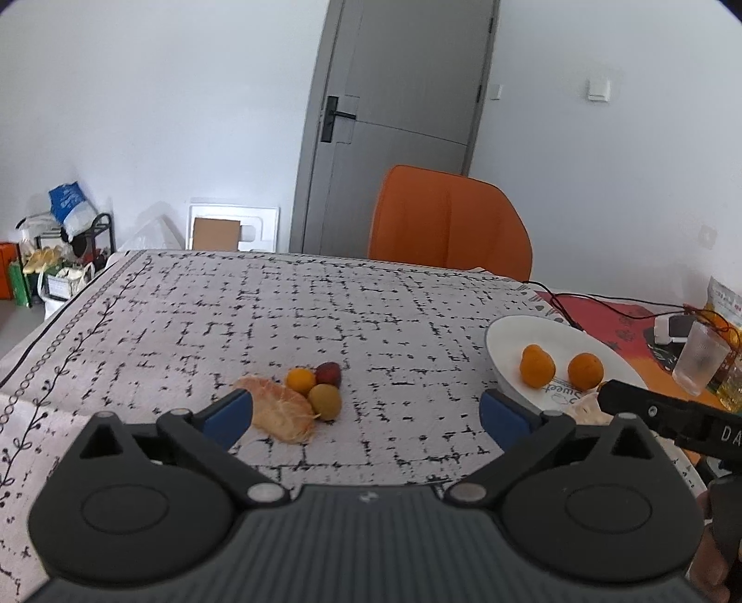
For someone facing the lens head-on, which arm, right or left, would have to reach across their body to touch the white plate at x=506, y=340?
A: right
B: left
Answer:
A
After spinning the image a full circle, would the white plate at x=506, y=340 lie left or right of centre?
A: left
B: right
Answer:
B
